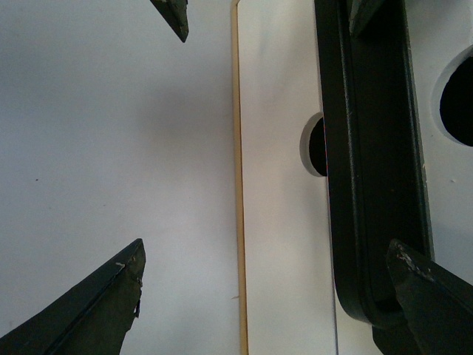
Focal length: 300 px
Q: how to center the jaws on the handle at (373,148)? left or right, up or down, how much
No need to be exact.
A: 2 inches to the right; 1 inch up
